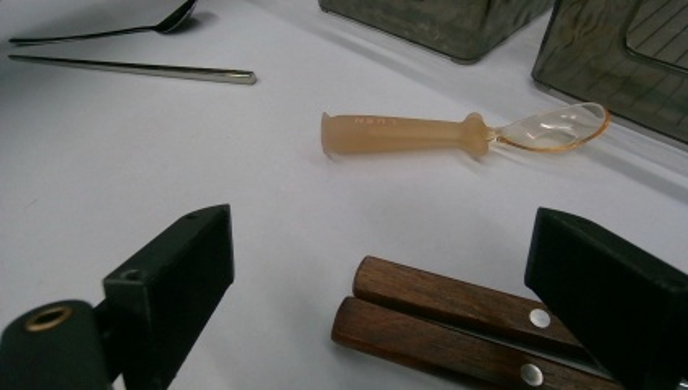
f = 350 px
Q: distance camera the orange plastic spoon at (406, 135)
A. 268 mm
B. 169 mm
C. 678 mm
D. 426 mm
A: B. 169 mm
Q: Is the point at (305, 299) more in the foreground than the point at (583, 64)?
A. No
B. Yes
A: B. Yes
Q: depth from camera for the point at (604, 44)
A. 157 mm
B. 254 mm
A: A. 157 mm
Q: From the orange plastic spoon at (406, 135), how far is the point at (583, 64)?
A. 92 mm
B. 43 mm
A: A. 92 mm
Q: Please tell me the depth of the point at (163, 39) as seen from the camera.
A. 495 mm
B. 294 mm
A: B. 294 mm
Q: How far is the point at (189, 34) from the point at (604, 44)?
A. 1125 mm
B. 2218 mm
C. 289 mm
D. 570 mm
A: C. 289 mm
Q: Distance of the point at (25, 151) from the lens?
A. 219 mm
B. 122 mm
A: A. 219 mm
